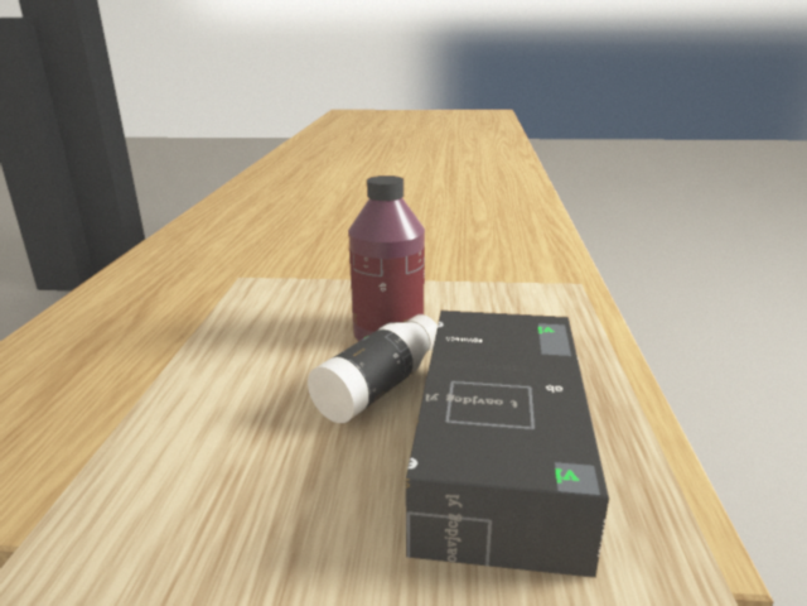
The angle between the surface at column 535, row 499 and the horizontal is 90 degrees.
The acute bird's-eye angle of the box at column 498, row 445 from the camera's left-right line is 82 degrees.
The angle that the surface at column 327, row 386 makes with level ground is 90 degrees.
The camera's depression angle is 25 degrees.
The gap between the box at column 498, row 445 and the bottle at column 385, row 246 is 5 centimeters.
